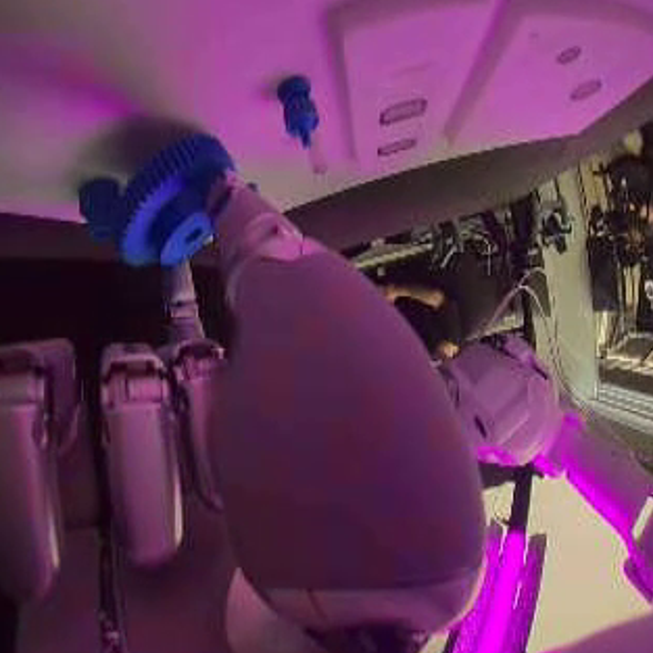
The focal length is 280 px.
Q: For this image, determine the depth of the small blue peg at (299,105). In centimeters, please.
A: roughly 10 centimetres
Q: I want to know how far point (65,65) is from the camera. In centimeters, please.
A: roughly 4 centimetres
Q: Which is closer to the camera if you compare point (86,213) and point (53,157)?
A: point (53,157)
